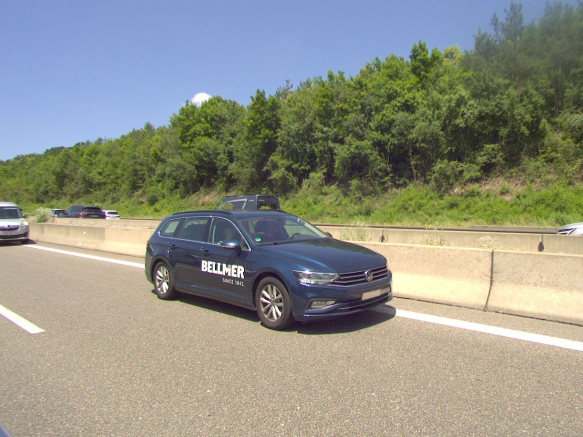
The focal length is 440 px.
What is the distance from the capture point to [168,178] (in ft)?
240

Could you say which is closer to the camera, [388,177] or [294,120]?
[388,177]

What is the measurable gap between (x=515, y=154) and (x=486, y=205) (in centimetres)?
868

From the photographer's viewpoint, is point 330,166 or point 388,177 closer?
point 388,177

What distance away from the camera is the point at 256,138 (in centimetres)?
5497

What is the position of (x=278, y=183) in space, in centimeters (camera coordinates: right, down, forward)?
(-144, -414, 5379)

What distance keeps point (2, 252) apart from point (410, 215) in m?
28.5

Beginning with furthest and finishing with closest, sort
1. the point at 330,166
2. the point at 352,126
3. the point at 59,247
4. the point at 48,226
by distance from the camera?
the point at 330,166 > the point at 352,126 > the point at 48,226 > the point at 59,247

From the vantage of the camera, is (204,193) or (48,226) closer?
(48,226)

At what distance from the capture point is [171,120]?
2984 inches

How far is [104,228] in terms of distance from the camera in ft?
65.1

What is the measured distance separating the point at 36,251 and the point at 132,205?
212 feet

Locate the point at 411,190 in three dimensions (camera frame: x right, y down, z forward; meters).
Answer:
(11.07, -2.52, 39.97)

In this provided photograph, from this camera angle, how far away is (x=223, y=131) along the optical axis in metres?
64.6

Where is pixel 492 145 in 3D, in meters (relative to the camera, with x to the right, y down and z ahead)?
(17.15, -6.06, 36.25)

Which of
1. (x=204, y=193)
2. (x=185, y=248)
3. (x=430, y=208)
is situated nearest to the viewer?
(x=185, y=248)

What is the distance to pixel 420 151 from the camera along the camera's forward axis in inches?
1689

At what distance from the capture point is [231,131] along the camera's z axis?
6065 cm

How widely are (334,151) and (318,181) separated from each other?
4.00 meters

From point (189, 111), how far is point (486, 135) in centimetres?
4959

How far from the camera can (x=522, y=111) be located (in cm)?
3418

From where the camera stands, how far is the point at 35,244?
21.2 meters

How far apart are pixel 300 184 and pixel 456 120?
22599 millimetres
